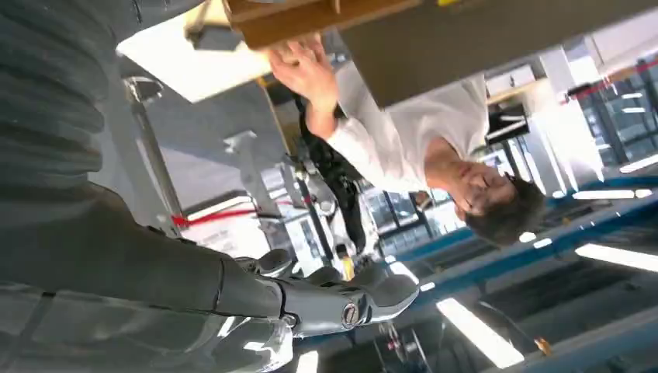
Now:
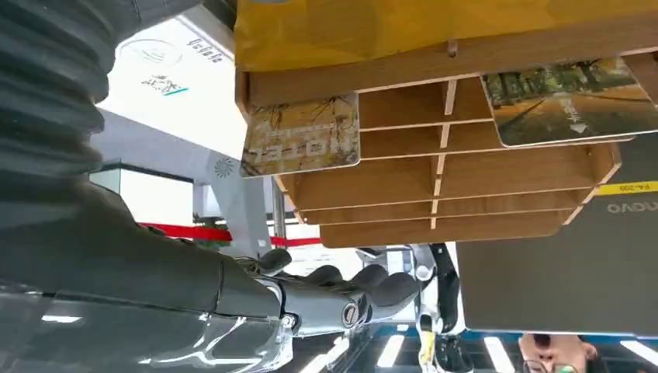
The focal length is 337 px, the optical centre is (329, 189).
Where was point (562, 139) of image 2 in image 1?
out of view
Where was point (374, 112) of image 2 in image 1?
out of view
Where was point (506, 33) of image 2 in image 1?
out of view
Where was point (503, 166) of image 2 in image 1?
out of view
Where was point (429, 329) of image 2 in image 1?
[345, 254]
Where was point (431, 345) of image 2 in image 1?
[350, 270]
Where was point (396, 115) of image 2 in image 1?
out of view
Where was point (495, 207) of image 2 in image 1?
out of view
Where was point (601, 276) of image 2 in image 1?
[457, 50]
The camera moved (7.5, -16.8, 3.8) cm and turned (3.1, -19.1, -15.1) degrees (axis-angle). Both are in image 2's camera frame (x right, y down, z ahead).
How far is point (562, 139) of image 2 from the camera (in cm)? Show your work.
In image 1: out of view, so can't triangulate
Depth by eye ≈ 12.4 cm
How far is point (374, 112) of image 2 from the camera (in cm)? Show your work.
In image 1: out of view, so can't triangulate
Depth by eye ≈ 18.0 cm
